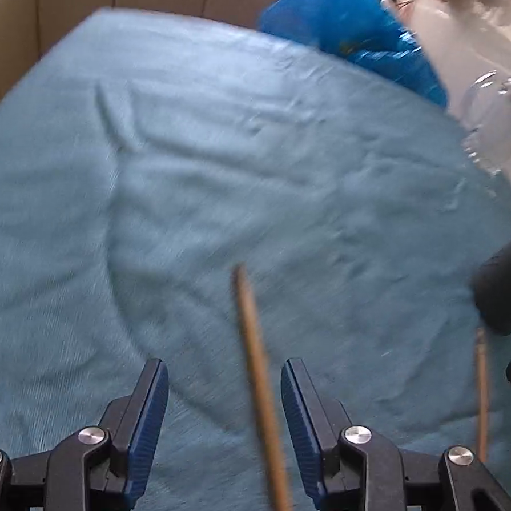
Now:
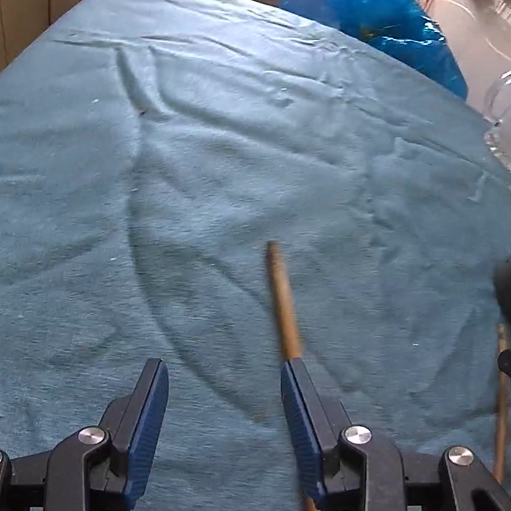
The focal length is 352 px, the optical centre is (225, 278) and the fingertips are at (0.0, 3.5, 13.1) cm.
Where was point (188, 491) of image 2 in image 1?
[164, 493]
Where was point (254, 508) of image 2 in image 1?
[227, 509]
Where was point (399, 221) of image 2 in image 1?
[369, 236]
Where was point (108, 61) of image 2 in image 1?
[87, 100]
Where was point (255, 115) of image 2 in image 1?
[226, 144]
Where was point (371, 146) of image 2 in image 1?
[342, 164]
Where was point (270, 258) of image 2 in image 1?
[237, 281]
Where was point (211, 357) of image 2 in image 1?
[183, 373]
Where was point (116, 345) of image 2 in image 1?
[97, 364]
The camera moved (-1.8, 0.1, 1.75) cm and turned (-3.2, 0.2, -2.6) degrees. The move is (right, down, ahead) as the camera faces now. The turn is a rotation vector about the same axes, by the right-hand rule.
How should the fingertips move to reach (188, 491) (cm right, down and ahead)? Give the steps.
Same point in image 1: (164, 493)
Lens distortion: too large to triangulate
Depth ≈ 13.2 cm
Right of the camera ≈ -1.6 cm
Down from the camera ≈ 9.3 cm
From the fingertips = (right, down, depth) - fingertips = (-1.6, 9.3, 13.2) - (0.0, 3.5, 13.1) = (-1.6, 5.8, 0.1) cm
Is that point where the fingertips would close? no
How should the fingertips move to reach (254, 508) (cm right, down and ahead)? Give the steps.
Same point in image 1: (227, 509)
Lens distortion: too large to triangulate
Depth ≈ 13.5 cm
Right of the camera ≈ 1.3 cm
Down from the camera ≈ 10.5 cm
From the fingertips = (right, down, depth) - fingertips = (1.3, 10.5, 13.5) - (0.0, 3.5, 13.1) = (1.3, 7.0, 0.4) cm
Is that point where the fingertips would close? no
